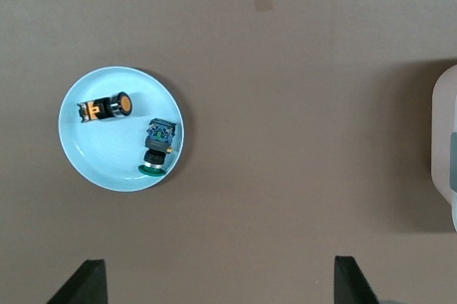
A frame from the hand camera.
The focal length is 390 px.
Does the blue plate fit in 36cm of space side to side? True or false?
True.
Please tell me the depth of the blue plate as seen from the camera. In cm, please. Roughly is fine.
58cm.
